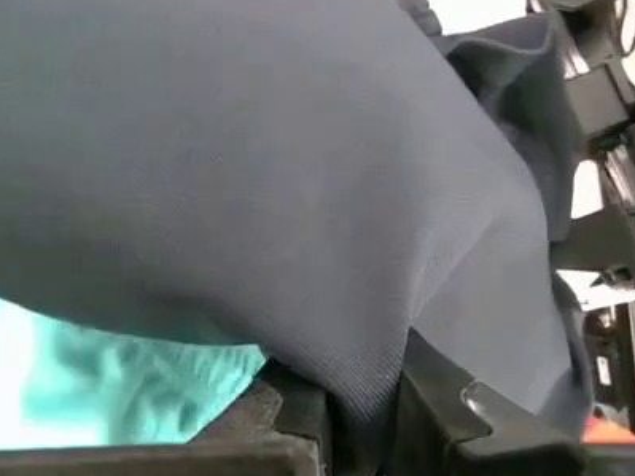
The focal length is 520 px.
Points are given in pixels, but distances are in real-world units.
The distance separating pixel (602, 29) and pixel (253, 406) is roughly 0.199 m.
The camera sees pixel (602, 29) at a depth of 0.195 m.
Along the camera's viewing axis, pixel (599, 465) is 0.035 m out.
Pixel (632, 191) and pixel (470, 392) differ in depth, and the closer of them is pixel (470, 392).
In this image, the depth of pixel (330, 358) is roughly 0.084 m.
